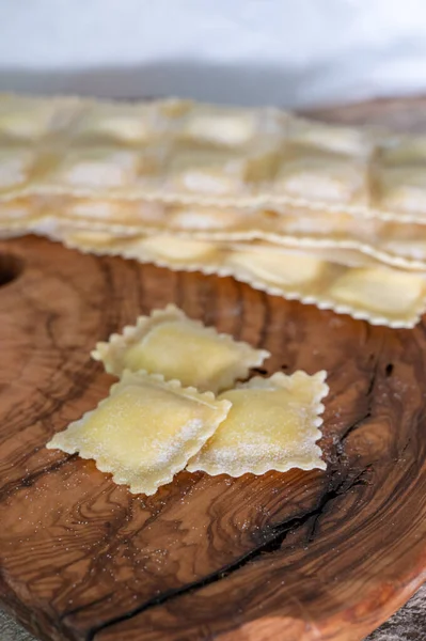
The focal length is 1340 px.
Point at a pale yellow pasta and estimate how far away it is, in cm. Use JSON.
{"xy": [143, 431], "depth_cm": 41.9}
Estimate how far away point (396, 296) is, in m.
0.487
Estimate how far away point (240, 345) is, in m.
0.470
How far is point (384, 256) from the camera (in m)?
0.490
